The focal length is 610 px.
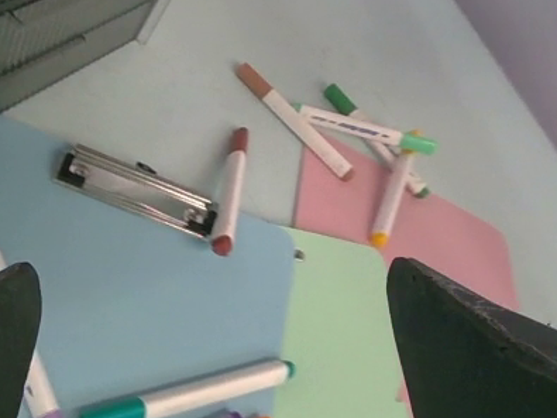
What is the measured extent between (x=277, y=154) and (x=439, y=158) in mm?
187

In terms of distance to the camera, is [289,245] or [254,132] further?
[254,132]

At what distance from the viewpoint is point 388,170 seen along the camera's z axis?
517mm

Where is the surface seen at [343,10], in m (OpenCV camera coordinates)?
(0.063, -0.197, 0.608)

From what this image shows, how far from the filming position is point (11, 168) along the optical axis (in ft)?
1.071

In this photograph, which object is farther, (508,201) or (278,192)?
(508,201)

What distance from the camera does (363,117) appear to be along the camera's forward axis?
0.521m

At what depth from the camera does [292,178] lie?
1.488 ft

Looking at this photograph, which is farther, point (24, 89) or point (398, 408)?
point (398, 408)

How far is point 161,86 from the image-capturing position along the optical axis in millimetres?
425

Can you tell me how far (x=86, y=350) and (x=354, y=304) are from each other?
0.605ft

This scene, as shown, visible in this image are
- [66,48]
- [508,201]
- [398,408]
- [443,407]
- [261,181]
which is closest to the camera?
[443,407]

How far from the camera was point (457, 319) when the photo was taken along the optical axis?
11.0 centimetres

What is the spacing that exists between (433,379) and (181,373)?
0.224 metres

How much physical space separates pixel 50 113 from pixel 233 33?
19.1 cm

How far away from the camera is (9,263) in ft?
0.989

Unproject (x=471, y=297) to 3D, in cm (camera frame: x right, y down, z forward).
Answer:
(3.6, 1.7, 11.8)

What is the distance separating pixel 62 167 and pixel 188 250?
8.8cm

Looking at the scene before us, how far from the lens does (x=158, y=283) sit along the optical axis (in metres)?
0.340

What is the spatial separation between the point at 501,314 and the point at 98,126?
318 millimetres

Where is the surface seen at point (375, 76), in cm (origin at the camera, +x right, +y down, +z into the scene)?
(9.0, -12.4, 58.1)

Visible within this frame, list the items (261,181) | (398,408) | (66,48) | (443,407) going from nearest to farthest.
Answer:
1. (443,407)
2. (66,48)
3. (398,408)
4. (261,181)

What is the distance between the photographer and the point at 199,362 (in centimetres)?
33.1
